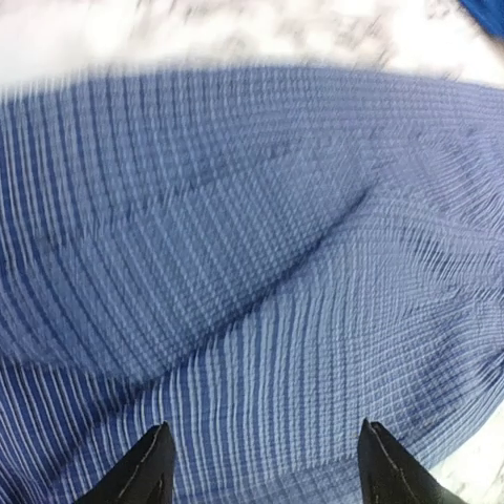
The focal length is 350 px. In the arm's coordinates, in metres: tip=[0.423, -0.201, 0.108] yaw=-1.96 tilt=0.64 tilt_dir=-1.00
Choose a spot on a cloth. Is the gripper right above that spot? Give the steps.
Cloth: at (248, 257)
Where the gripper would land: (200, 377)
Error right in the image: about 0.031 m
Error up in the image: about 0.064 m
Image right, in the arm's axes = (cos(yaw), sin(yaw)) = (cos(-1.96), sin(-1.96)) = (-0.379, -0.925)
Image up, in the arm's axes = (-sin(yaw), cos(yaw)) = (0.925, -0.379)
Move = error right * image right + error up * image up = 0.031 * (-0.379, -0.925) + 0.064 * (0.925, -0.379) = (0.047, -0.053) m
Target = tip + move = (0.423, -0.201) + (0.047, -0.053) = (0.470, -0.254) m
Length of the move = sqrt(0.047^2 + (-0.053)^2) = 0.071 m
Lined up (within 0.02 m)? 0.071 >= 0.02, so no
